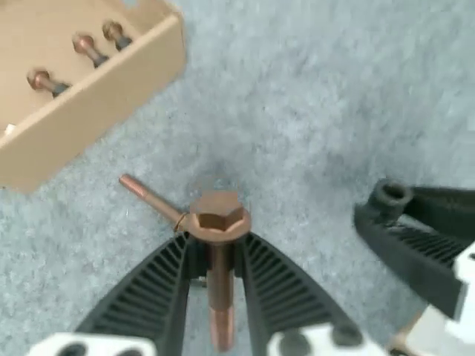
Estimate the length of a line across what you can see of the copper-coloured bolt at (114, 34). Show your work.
Actual span: about 1.8 cm
Endpoints: (109, 40), (122, 27)
Apparent span = sqrt((122 - 109)^2 + (40 - 27)^2) = 18 px
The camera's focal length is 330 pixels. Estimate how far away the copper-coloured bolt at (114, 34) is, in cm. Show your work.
Depth = focal length * actual span / apparent span = 330 * 1.8 / 18 = 33.0 cm
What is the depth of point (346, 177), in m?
0.314
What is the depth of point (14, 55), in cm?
32.8
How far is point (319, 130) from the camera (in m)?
0.329
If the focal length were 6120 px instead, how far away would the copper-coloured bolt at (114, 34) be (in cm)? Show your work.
Depth = focal length * actual span / apparent span = 6120 * 1.8 / 18 = 612.0 cm
